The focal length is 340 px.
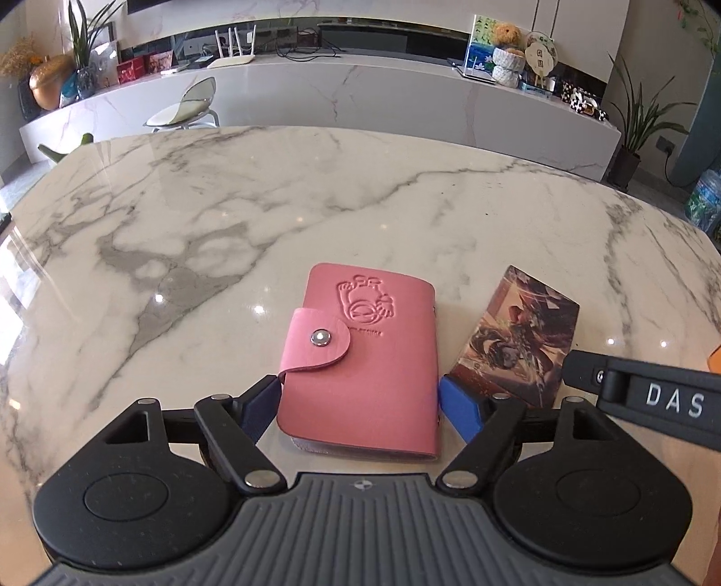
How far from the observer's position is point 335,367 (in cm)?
14.4

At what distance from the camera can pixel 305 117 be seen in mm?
1243

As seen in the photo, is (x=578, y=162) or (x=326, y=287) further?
(x=578, y=162)

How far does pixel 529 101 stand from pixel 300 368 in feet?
4.747

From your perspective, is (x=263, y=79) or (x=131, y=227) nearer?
(x=131, y=227)

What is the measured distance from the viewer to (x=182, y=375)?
0.164 m

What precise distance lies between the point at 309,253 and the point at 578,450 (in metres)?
0.201

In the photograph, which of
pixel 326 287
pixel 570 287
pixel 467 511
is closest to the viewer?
pixel 467 511

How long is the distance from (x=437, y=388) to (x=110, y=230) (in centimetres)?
29.5

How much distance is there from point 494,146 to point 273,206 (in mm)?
1331

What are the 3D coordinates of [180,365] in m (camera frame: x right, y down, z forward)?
(-0.103, 0.036, 0.167)

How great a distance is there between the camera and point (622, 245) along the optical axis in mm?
280

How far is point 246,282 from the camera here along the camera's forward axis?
20.9 cm

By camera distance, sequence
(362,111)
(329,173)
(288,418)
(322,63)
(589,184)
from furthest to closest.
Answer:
(362,111) > (322,63) > (589,184) > (329,173) > (288,418)

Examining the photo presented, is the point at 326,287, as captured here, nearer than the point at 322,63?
Yes

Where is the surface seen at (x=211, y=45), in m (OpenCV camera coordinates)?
(-0.711, -1.200, 1.124)

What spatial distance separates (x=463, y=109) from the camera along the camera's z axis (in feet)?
3.807

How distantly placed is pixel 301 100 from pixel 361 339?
134.1cm

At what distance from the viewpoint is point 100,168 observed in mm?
312

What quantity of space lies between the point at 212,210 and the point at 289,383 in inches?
7.37

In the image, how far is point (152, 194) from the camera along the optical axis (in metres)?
0.272

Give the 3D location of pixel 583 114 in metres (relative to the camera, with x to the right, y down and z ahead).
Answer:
(0.988, -0.834, 1.091)

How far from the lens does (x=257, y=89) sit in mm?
1135
